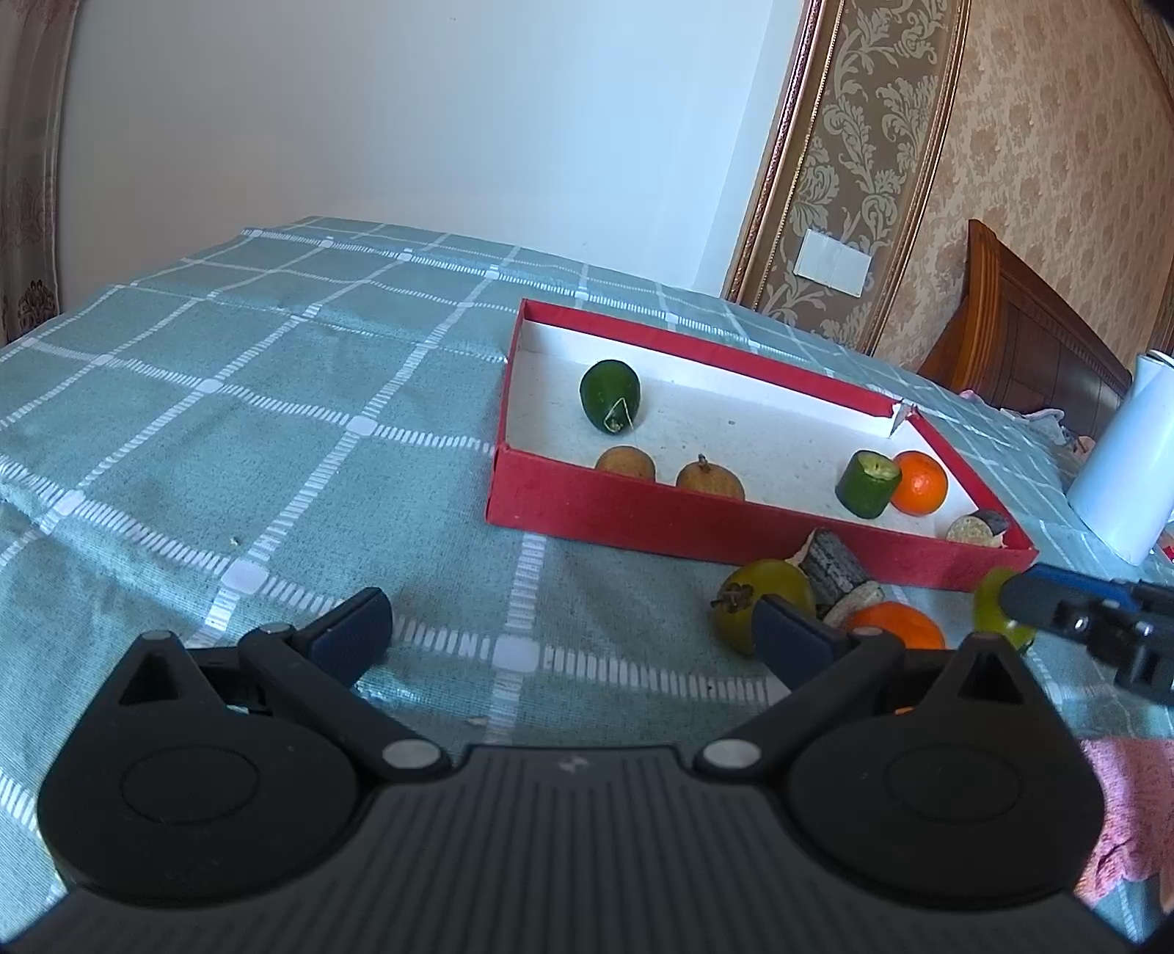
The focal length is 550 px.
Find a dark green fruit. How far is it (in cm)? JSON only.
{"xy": [609, 389], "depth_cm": 26.5}
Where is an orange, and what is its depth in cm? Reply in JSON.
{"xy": [919, 494], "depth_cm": 28.2}
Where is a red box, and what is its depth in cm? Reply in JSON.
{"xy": [789, 425], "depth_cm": 34.9}
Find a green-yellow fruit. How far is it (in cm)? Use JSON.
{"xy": [760, 577], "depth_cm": 16.5}
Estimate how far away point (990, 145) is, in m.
0.820
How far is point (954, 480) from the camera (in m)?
0.317
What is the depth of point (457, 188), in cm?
75.6
